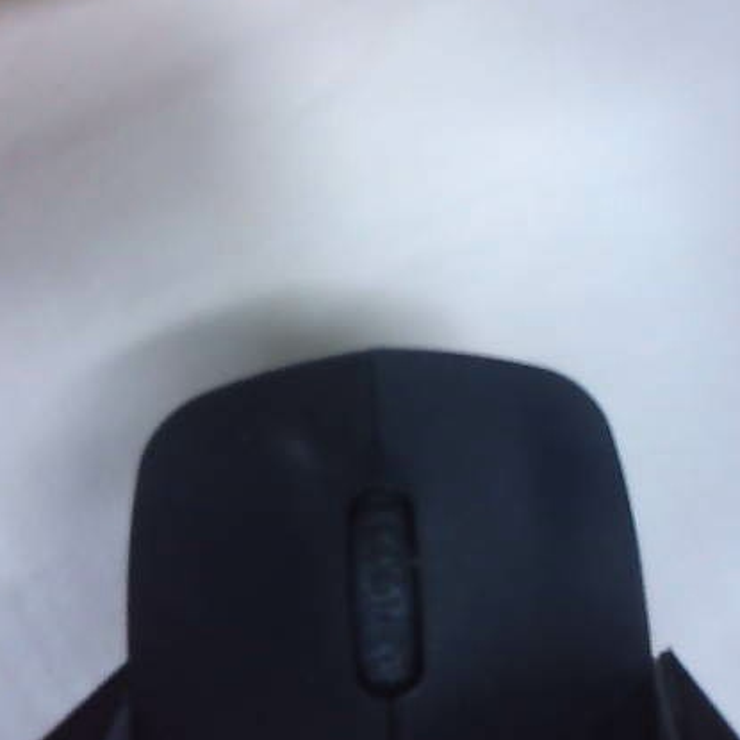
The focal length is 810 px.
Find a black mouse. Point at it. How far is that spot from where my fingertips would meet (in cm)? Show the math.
Where the fingertips would meet: pixel (405, 667), depth: about 9.6 cm
Black mouse: pixel (386, 569), depth: about 7.7 cm
Forward = object depth - fingertip depth = 7.7 - 9.6 = -1.9 cm
Right of the fingertips: about 0.0 cm
Down from the fingertips: about -1.7 cm
Total distance = sqrt(forward^2 + right^2 + down^2) = sqrt((-1.9)^2 + 0.0^2 + (-1.7)^2) = 2.5 cm
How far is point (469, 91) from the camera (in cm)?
13.2
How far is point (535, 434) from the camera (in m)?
0.087
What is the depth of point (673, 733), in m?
0.082
